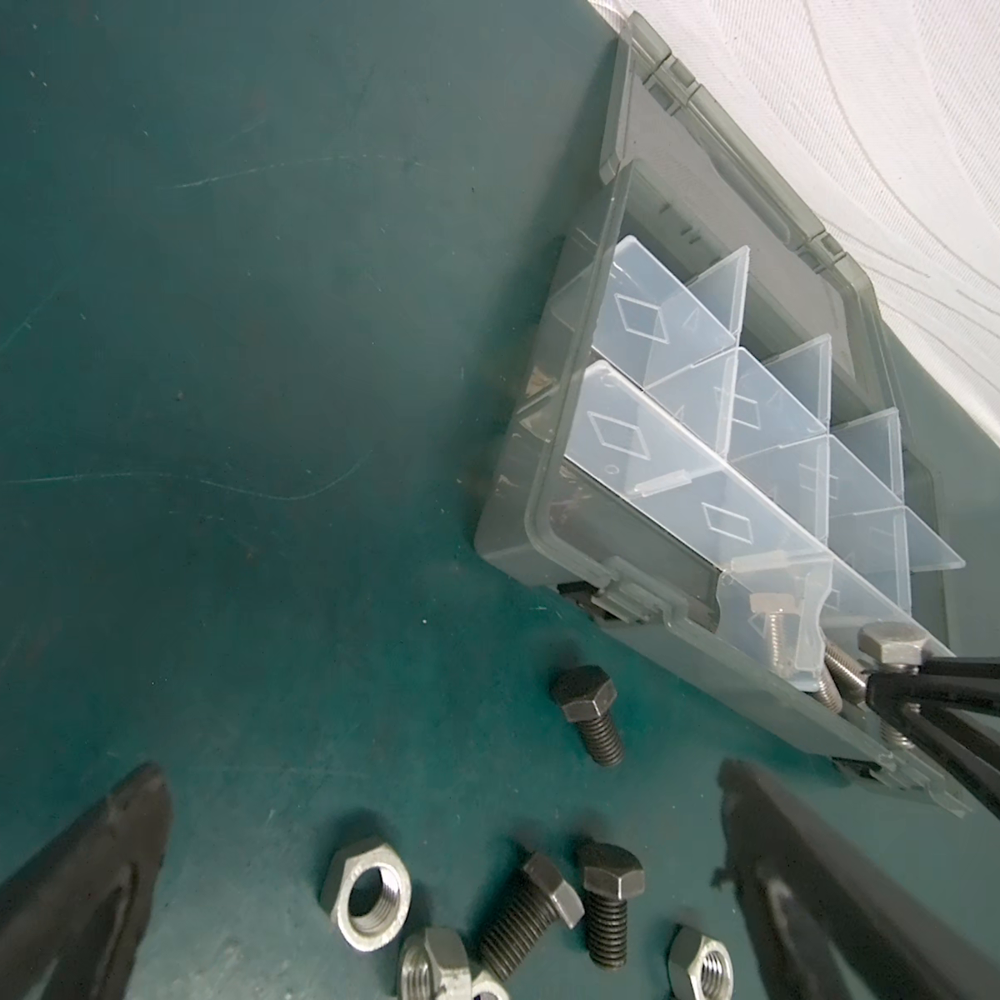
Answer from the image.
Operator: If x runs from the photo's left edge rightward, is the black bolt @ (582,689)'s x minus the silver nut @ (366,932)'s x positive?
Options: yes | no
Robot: yes
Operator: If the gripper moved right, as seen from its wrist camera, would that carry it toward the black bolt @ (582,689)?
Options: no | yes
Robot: yes
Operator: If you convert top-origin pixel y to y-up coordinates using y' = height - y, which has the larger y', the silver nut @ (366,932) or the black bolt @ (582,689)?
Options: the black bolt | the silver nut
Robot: the black bolt
